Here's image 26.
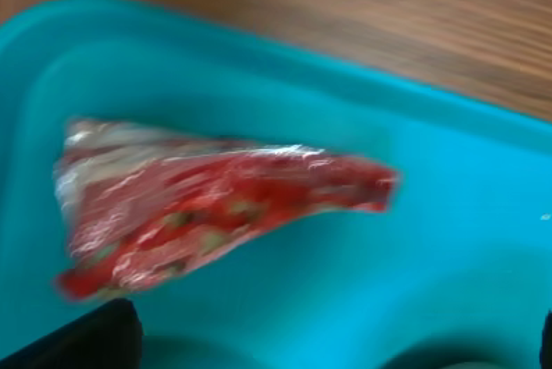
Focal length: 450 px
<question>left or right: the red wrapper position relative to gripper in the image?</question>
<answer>Left</answer>
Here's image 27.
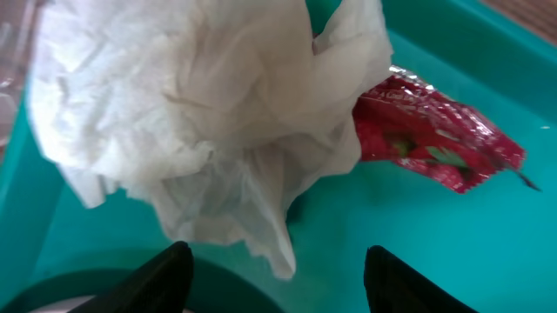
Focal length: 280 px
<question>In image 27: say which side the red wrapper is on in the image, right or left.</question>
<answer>Right</answer>
